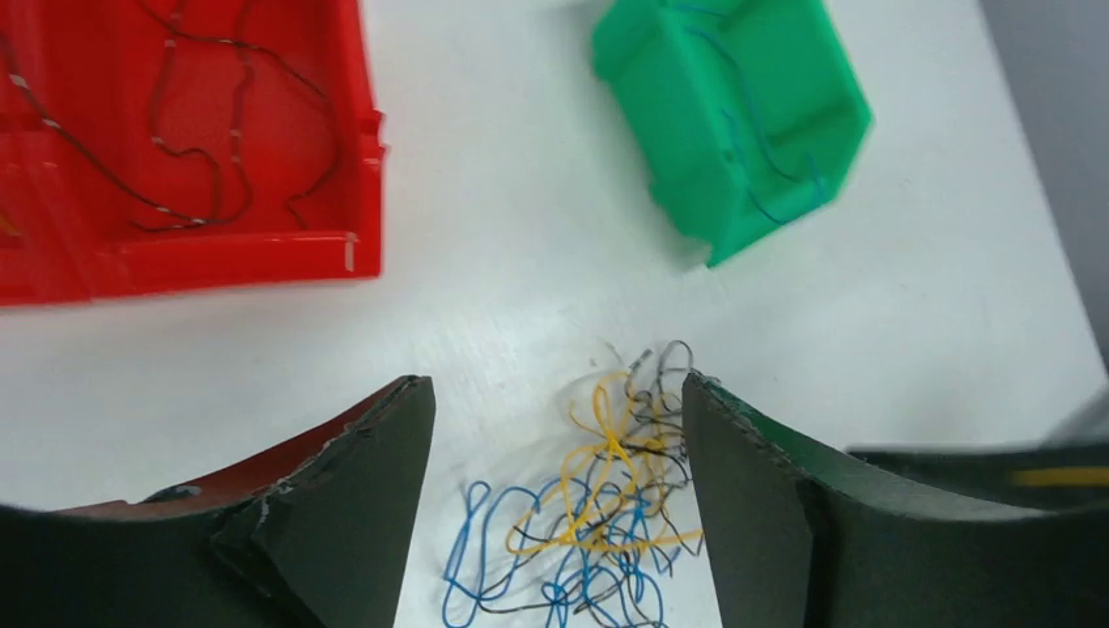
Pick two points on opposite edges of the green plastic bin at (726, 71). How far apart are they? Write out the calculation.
True size ≈ 13.5 cm
Opposite edges: (640, 144), (844, 51)
Apparent size = √((844 - 640)² + (144 - 51)²) = 224 px
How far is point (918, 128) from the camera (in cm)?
48.7
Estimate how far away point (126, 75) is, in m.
0.265
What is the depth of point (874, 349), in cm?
43.6
